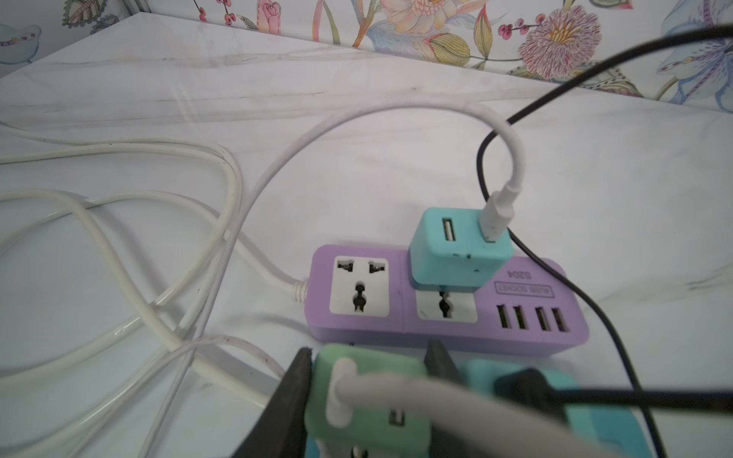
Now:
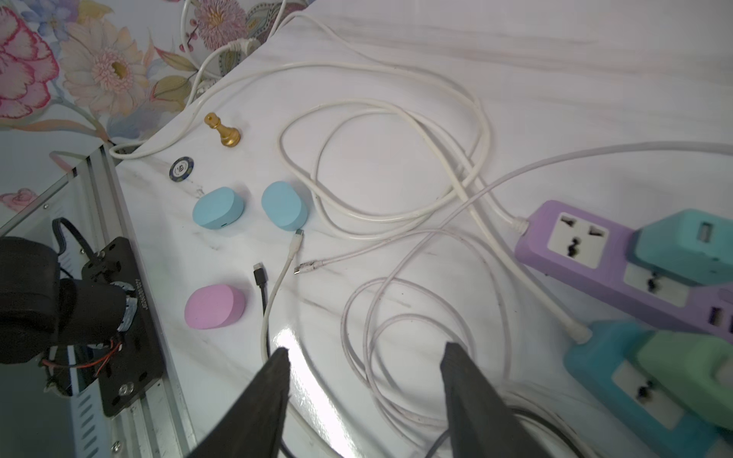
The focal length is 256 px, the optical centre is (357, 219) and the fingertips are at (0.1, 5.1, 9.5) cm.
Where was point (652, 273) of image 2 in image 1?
[440, 293]
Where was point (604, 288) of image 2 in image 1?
[404, 336]
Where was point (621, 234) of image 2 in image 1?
[399, 259]
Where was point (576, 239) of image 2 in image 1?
[359, 285]
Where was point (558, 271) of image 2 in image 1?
[355, 336]
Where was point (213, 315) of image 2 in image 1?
out of view
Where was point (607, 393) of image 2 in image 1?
out of view
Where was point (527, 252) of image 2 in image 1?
[315, 323]
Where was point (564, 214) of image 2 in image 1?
[339, 258]
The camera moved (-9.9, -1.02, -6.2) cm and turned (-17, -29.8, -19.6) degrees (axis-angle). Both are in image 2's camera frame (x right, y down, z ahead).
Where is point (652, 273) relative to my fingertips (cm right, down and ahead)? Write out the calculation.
In image 1: (440, 293)
Lens distortion: small
Corrected for the turn = (440, 293) rotated by (17, 29.8, 19.6) degrees = (591, 283)
Disparity in x = 591 − 652 = -61 px
Pixels from centre = 591 − 357 = 234 px
Depth = (focal length × move right − pixels from centre × move ahead) ÷ disparity = (256 × (-9.9) − 234 × (-6.2)) ÷ (-61) = (-2534.4 − (-1450.8)) ÷ (-61) = -1083.6 ÷ (-61) = 17.8 cm
Right of the camera ≈ 20.5 cm
Down from the camera ≈ 3.5 cm
Offset = (right, down, depth) − fingertips = (20.5, 3.5, 17.8) − (0.1, 5.1, 9.5) = (20.4, -1.6, 8.3) cm
Would the fingertips close on that exact spot? no
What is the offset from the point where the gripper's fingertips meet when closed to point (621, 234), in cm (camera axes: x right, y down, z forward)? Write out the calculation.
In image 1: (399, 259)
Lens distortion: small
Corrected for the turn = (399, 259) rotated by (17, 29.8, 19.6) degrees = (554, 224)
Disparity in x = 554 − 621 = -67 px
Pixels from centre = 554 − 357 = 197 px
Depth = (focal length × move right − pixels from centre × move ahead) ÷ disparity = (256 × (-9.9) − 197 × (-6.2)) ÷ (-67) = (-2534.4 − (-1221.4)) ÷ (-67) = -1313 ÷ (-67) = 19.6 cm
Right of the camera = (x − centre x) × depth ÷ focal length = (621 − 357) × 19.6 ÷ 256 = 20.2 cm
Down from the camera = (y − centre y) × depth ÷ focal length = (234 − 219) × 19.6 ÷ 256 = 1.1 cm
Offset = (right, down, depth) − fingertips = (20.2, 1.1, 19.6) − (0.1, 5.1, 9.5) = (20.1, -4.0, 10.1) cm
Would the fingertips close on that exact spot? no
